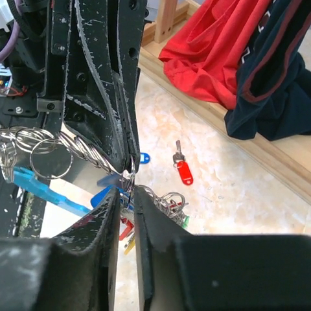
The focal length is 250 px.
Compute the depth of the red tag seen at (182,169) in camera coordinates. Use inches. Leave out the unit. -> 19
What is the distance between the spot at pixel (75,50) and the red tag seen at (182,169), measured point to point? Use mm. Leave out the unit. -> 346
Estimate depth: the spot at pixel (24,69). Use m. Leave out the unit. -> 0.48
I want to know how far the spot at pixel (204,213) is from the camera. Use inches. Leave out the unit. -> 18
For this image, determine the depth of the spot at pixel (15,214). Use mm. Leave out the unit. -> 408
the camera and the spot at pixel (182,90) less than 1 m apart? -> yep
